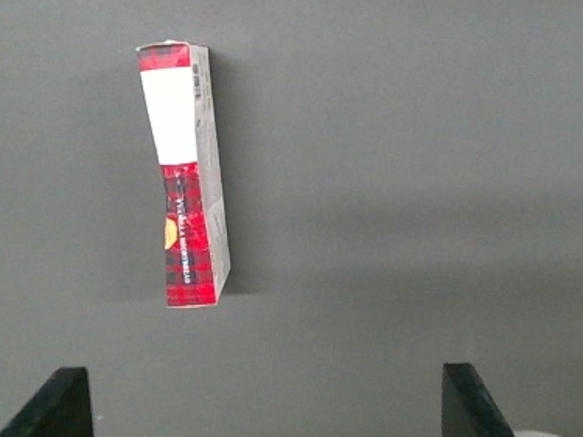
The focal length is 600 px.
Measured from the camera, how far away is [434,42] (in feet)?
1.64

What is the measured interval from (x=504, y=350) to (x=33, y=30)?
1.686 ft

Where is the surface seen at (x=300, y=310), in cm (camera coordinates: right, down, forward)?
(0.9, 8.4, 56.9)

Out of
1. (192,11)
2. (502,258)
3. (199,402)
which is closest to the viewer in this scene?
(192,11)

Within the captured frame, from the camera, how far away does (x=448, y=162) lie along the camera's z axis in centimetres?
52.7

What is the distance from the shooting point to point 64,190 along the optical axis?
54.2cm

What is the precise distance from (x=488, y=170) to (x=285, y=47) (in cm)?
20.9

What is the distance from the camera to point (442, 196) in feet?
1.76

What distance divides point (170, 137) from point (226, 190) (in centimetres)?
10.2

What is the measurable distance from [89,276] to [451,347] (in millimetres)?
351

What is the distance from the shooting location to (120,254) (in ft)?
1.83

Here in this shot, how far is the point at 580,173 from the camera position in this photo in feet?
1.73

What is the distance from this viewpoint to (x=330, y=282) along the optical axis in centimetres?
56.1

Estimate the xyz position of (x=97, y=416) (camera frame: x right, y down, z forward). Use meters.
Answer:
(-0.200, 0.202, 0.640)

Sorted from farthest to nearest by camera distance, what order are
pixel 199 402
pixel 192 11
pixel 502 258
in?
pixel 199 402 > pixel 502 258 > pixel 192 11

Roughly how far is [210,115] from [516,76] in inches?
10.36

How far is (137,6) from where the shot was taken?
0.50 m

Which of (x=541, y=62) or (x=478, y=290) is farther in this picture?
(x=478, y=290)

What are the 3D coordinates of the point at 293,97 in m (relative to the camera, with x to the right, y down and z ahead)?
(0.002, -0.105, 0.514)

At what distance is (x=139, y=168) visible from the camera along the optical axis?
0.54 metres

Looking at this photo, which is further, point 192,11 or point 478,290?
point 478,290

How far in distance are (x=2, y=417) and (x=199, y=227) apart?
1.107ft

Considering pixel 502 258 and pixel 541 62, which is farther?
pixel 502 258
